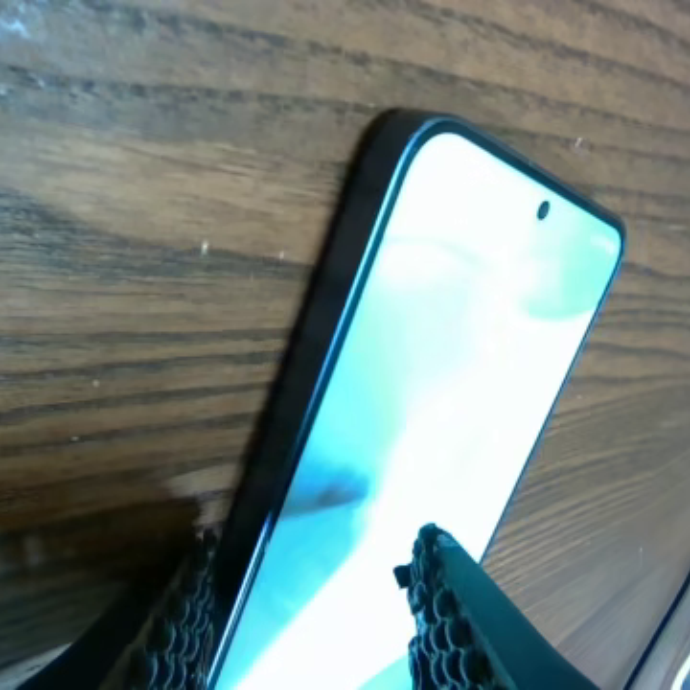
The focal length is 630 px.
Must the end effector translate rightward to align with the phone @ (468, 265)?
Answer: yes
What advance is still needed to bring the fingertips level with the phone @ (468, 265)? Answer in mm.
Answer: 25
